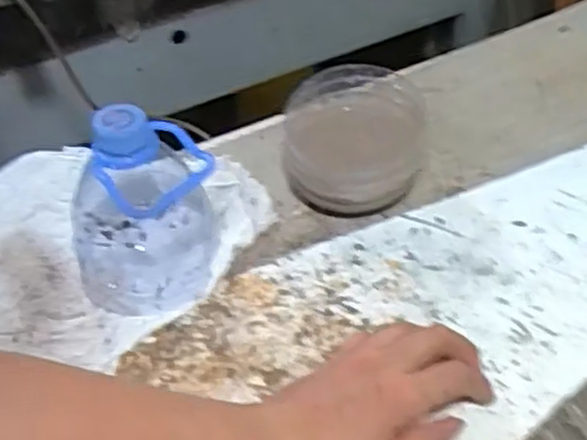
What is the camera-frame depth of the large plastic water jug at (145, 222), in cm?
50.7
